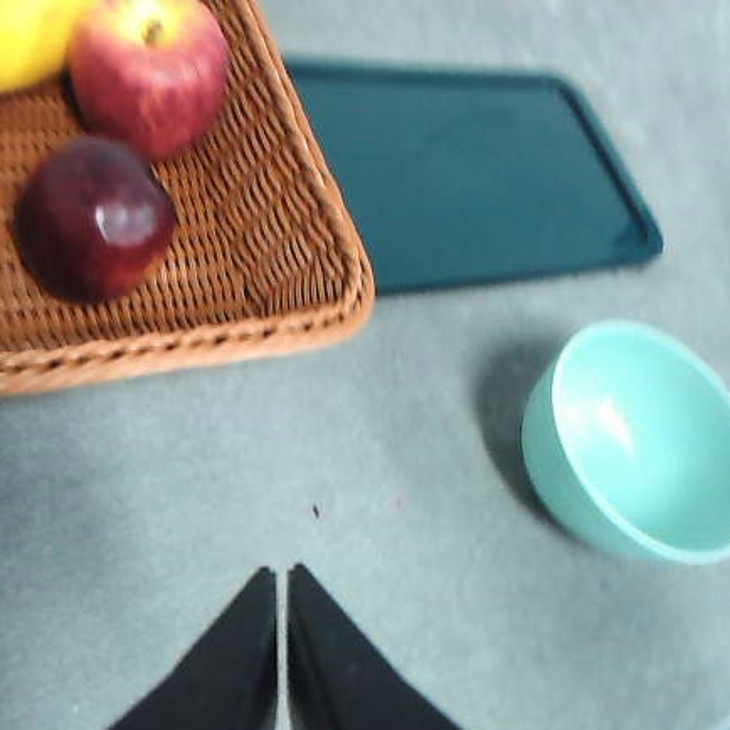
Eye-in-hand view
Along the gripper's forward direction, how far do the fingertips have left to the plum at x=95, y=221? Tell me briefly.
18.9 cm from the fingertips.
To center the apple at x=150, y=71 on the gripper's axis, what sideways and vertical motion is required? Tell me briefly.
That's 5.7 cm to the left and 8.9 cm up.
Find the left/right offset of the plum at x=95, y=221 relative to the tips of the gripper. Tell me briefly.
Roughly 7.2 cm to the left.
